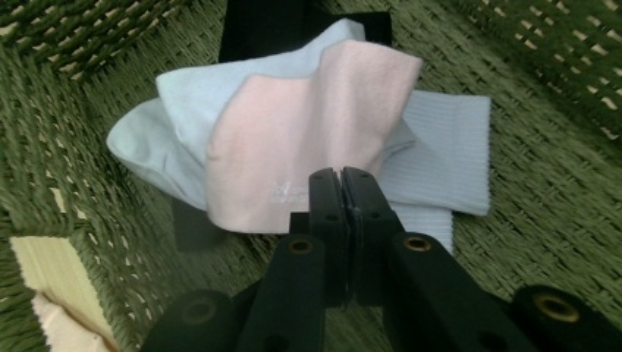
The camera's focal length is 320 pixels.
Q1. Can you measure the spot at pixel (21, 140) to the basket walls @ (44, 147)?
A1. 1.1 centimeters

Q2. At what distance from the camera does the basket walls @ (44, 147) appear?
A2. 16.6 centimeters

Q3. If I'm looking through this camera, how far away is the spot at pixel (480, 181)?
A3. 16.9 centimeters

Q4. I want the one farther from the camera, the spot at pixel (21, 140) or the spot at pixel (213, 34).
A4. the spot at pixel (213, 34)

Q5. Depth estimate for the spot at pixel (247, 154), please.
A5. 15.3 centimeters

